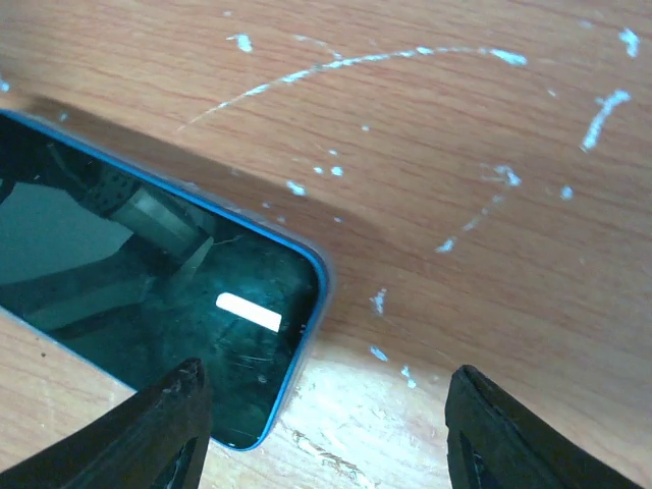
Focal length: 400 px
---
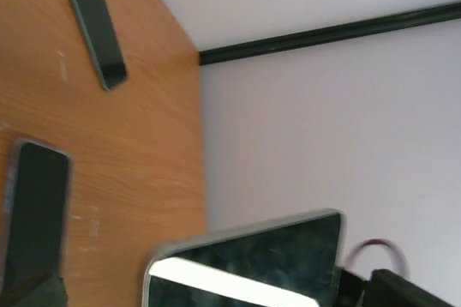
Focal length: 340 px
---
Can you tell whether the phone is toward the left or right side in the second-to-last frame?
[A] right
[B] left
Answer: B
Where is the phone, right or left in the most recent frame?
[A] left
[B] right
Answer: A
